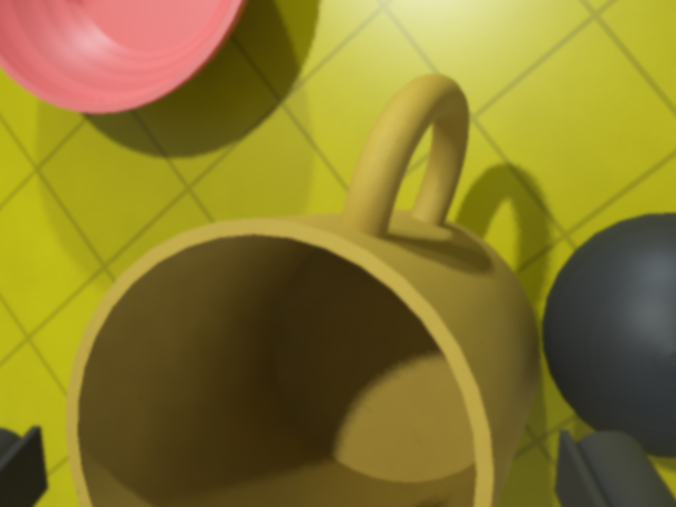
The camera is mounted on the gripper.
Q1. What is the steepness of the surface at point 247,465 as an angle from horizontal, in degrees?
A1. 90

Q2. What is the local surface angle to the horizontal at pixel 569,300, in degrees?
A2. 56

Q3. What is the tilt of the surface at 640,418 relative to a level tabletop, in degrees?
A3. 34

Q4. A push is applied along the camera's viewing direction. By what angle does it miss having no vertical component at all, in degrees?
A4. 69

